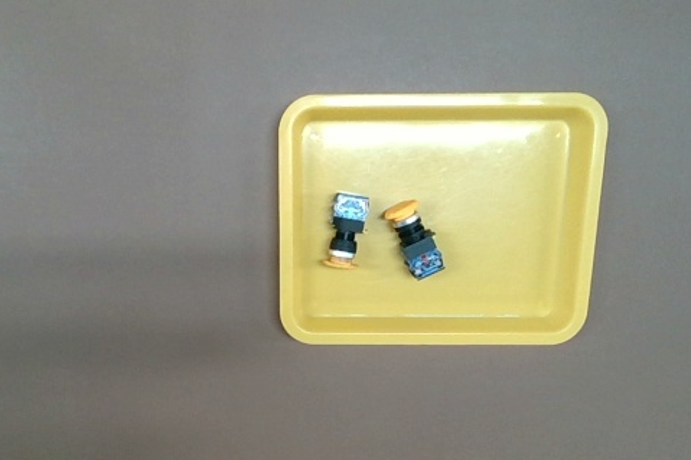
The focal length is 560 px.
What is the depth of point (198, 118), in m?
0.599
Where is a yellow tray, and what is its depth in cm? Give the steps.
Position in the image: (502, 170)
Edge pixels: (280, 218), (596, 218)
Apparent size = 596 - 280 = 316 px
Physical size: about 33.5 cm
Distance = focal length * physical size / apparent size = 560 * 33.5 / 316 = 59.4 cm
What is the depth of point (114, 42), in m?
0.586
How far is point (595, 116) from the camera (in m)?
0.564
